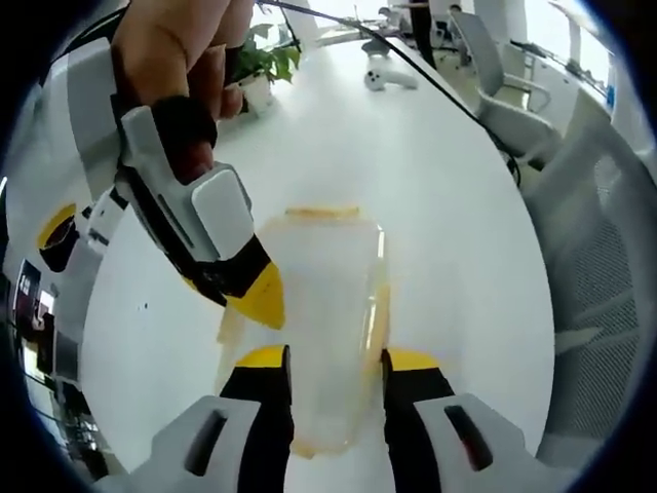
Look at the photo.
Find the depth of the potted plant at (257, 72). In mm, please. A rough figure will do. Leave out the unit. Answer: 415
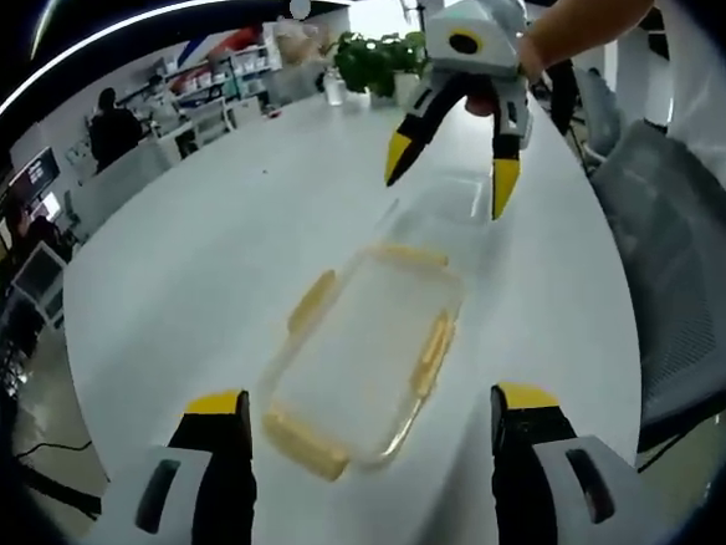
Find the depth of the table at (190, 254). In mm, please. A rough figure will do. Leave out the unit. Answer: 310
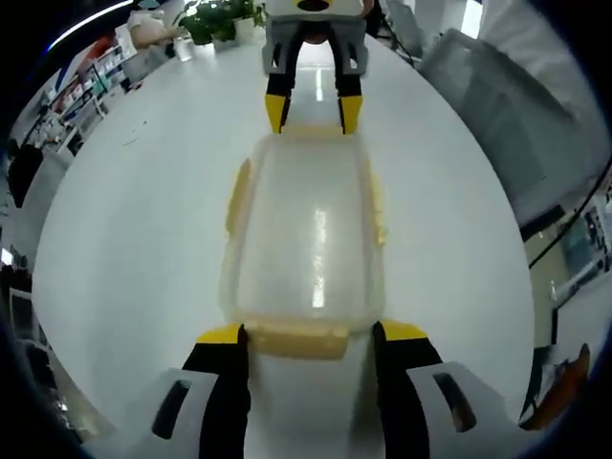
Find the depth of pixel (160, 272). In mm, please. A rough figure will do. Leave out the unit. Answer: 139
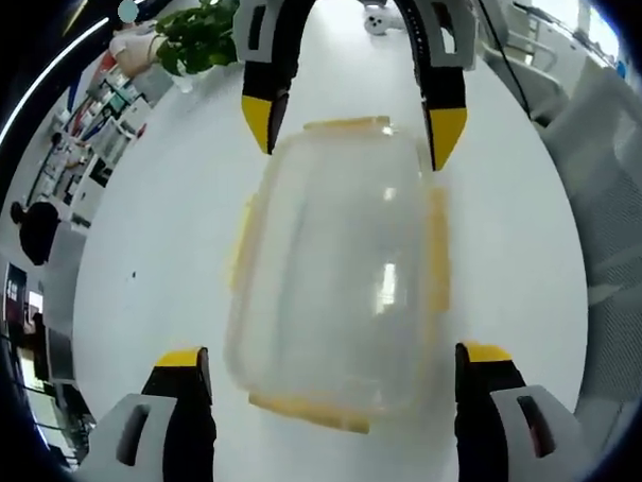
Find the depth of the white table at (157, 254). In mm, please. A rough figure will do. Leave out the unit. Answer: 261
